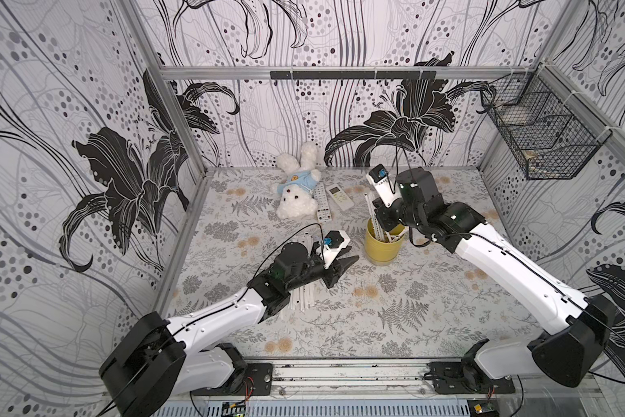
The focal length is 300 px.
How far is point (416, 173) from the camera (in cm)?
57.7
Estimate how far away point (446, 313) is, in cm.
86.3
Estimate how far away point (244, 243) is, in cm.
101.9
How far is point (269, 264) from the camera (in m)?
0.969
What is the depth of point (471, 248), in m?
0.492
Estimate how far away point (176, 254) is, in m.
1.046
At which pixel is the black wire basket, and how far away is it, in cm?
(547, 126), 90.7 cm
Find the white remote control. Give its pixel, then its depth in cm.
(322, 210), 108.0 cm
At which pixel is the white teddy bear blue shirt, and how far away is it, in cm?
(298, 199), 102.2 cm
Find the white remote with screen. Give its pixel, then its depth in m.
(337, 194), 1.134 m
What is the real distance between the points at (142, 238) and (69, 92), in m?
0.438
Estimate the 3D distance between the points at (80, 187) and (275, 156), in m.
0.668
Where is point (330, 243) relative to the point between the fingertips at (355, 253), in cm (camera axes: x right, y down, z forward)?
-6.5, -4.3, -11.4
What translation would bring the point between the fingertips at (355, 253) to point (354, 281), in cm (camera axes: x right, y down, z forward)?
1.4, 12.1, 16.4
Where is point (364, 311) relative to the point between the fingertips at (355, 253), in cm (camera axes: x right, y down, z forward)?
3.8, 19.1, 10.5
